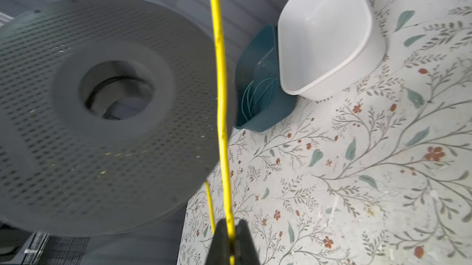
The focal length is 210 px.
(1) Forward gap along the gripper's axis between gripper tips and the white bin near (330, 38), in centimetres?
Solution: 35.8
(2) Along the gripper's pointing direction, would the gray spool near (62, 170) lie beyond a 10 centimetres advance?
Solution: No.
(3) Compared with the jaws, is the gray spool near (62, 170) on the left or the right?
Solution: left
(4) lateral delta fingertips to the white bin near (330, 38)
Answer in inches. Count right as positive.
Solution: +7.6
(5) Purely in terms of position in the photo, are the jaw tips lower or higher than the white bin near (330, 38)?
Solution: Lower.
